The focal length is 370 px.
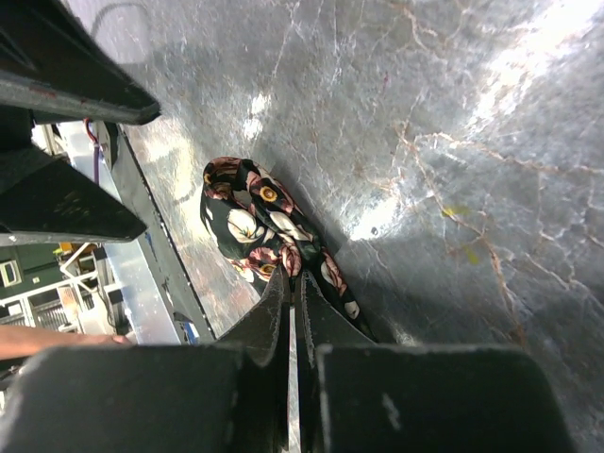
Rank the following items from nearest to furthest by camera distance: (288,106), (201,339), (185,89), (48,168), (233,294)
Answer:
1. (288,106)
2. (48,168)
3. (185,89)
4. (233,294)
5. (201,339)

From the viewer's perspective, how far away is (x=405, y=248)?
0.11m

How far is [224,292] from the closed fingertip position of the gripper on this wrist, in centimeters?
12.1

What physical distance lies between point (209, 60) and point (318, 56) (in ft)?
0.27

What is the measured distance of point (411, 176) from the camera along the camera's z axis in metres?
0.10

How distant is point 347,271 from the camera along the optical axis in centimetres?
13.6

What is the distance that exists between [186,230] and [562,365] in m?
0.26

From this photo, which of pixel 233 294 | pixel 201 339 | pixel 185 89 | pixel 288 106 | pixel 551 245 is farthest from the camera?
pixel 201 339

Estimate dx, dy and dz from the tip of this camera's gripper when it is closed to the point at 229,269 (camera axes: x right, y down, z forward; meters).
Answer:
(-0.043, 0.006, 0.086)

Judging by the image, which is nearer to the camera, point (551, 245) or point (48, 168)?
point (551, 245)

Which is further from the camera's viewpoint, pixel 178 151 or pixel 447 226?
pixel 178 151

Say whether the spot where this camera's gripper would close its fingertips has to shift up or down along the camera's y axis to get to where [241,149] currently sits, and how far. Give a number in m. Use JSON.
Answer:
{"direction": "up", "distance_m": 0.058}

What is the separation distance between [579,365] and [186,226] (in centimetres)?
25.4

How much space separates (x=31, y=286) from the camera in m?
3.61

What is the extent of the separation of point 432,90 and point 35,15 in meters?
0.14

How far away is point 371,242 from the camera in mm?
122

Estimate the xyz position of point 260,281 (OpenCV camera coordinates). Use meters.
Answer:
(-0.016, 0.022, 0.149)

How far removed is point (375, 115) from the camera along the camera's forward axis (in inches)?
4.17

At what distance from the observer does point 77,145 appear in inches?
20.43

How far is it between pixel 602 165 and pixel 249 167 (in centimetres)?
11.2

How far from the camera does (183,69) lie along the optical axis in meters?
0.21

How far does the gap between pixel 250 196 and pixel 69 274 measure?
390.7 cm

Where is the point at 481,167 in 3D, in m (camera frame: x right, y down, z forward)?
(0.042, -0.014, 0.085)

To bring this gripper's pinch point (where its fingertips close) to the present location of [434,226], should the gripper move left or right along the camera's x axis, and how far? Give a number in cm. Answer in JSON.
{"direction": "right", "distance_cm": 3.8}

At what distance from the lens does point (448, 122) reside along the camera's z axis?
8.8 cm

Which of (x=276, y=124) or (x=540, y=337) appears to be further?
(x=276, y=124)

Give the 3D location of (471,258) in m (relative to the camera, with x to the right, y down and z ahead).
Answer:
(0.044, 0.008, 0.093)
